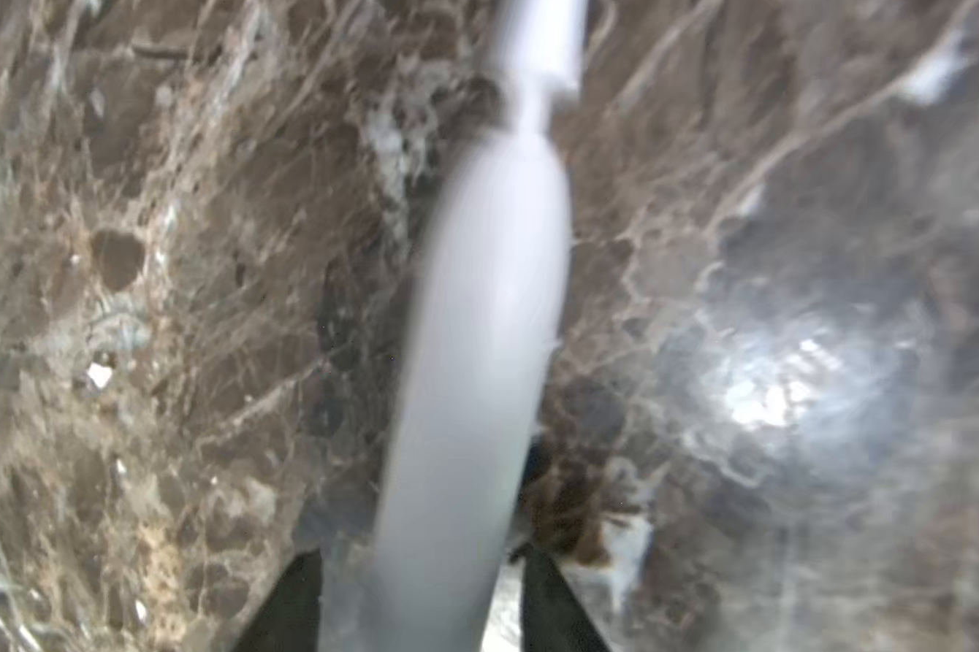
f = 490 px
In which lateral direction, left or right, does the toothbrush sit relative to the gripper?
Right.
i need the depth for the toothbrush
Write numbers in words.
Eight centimetres.
